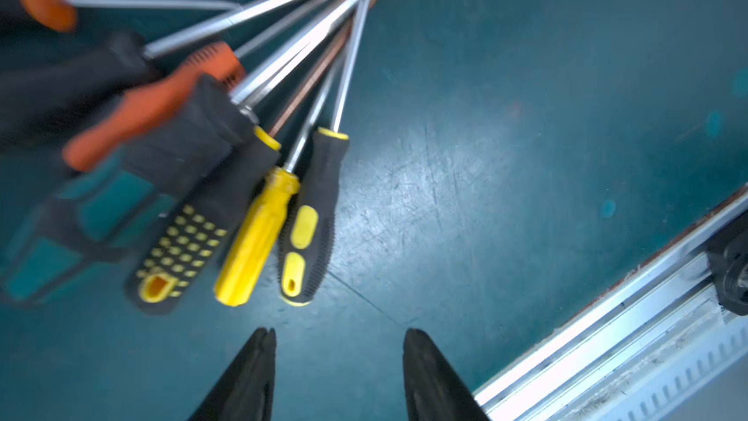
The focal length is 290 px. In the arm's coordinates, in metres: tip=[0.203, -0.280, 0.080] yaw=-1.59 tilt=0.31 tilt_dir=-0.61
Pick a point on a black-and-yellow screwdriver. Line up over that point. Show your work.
Black-and-yellow screwdriver: pixel (308, 233)
Going straight down, the gripper lands at: (323, 271)
Gap right in the image ≈ -0.006 m
Gap up in the image ≈ 0.019 m
Image right, in the arm's axes = (cos(yaw), sin(yaw)) = (cos(-1.59), sin(-1.59)) = (-0.019, -1.000)
Image up, in the arm's axes = (-sin(yaw), cos(yaw)) = (1.000, -0.019)
Move = gap right × image right + gap up × image up = -0.006 × (-0.019, -1.000) + 0.019 × (1.000, -0.019) = (0.019, 0.006) m
New position = tip + move = (0.203, -0.280) + (0.019, 0.006) = (0.222, -0.274) m
Distance to move = √(0.019² + 0.006²) = 0.01992 m
Lined up already (within 0.02 m)? 0.01992 < 0.02, so yes
